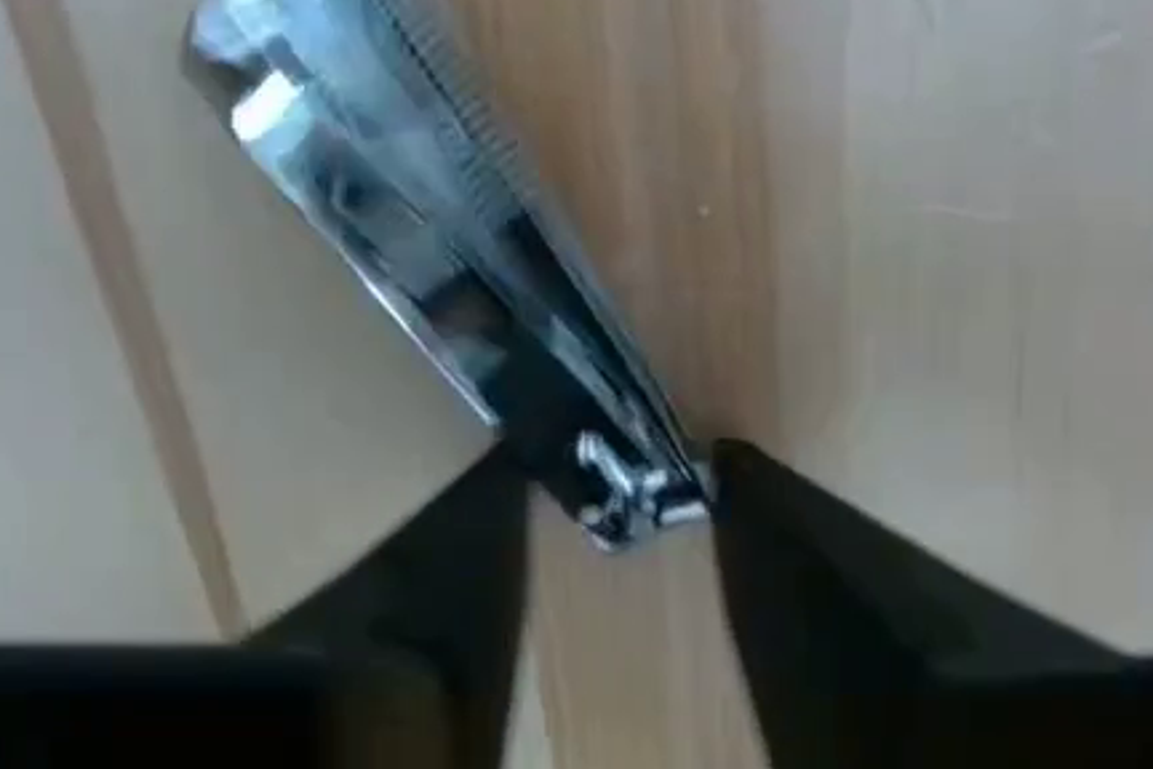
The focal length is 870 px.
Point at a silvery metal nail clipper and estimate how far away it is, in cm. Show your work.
Location: (358, 116)
Opposite edges: (362, 278), (530, 180)
Span in the image = √((530 − 362)² + (278 − 180)²) = 194 px
Actual span ≈ 1.8 cm
Depth = focal length × actual span ÷ span in the image = 870 × 1.8 ÷ 194 = 8.1 cm
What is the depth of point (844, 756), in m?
0.069
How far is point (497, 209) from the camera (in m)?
0.078
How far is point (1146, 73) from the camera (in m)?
0.077
